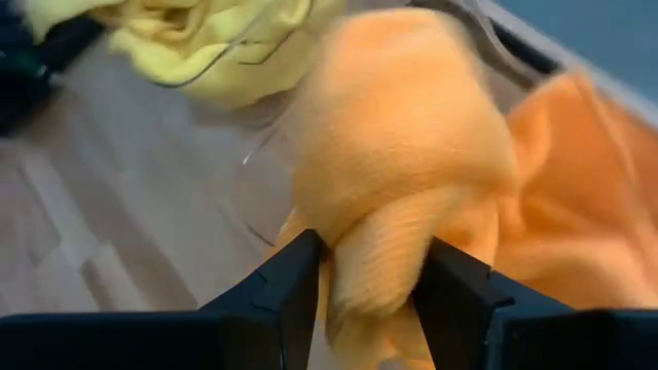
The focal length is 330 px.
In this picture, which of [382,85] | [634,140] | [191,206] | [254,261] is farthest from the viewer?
[191,206]

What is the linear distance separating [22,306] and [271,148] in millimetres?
307

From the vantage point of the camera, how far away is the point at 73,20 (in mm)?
391

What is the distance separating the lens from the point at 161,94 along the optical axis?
35.1 cm

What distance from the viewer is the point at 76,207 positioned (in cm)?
34.8

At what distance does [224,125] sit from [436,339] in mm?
291

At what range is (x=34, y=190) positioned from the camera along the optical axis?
36.7cm

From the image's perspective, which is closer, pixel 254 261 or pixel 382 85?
pixel 382 85

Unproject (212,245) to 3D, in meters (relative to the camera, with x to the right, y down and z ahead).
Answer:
(-0.110, 0.053, 0.300)

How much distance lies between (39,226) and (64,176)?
0.192 ft

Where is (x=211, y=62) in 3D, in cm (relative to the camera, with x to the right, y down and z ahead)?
(-8.2, -8.2, 22.0)

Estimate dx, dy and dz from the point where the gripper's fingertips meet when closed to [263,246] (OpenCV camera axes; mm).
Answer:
(-72, 33, 178)

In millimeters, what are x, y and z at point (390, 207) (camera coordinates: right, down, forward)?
(14, 5, 82)

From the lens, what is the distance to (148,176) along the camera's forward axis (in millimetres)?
333

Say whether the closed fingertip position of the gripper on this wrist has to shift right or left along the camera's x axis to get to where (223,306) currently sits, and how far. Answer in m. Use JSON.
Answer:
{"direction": "left", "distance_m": 0.030}

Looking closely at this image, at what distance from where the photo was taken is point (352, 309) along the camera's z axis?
0.262ft

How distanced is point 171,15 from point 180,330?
0.303 m

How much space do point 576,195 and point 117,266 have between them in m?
0.384

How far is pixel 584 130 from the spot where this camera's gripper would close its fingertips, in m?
0.181

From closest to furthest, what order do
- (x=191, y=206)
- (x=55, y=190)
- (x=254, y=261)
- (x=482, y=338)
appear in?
(x=482, y=338) → (x=254, y=261) → (x=191, y=206) → (x=55, y=190)

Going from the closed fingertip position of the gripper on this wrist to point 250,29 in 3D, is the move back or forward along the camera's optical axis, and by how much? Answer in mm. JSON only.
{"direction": "forward", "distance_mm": 118}

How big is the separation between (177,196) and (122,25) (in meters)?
0.150

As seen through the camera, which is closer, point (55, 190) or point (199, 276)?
point (199, 276)

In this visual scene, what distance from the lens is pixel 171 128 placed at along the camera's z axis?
338 millimetres

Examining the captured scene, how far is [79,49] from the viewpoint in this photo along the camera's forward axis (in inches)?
15.65

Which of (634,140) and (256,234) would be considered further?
(256,234)

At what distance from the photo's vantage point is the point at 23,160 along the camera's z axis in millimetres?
381
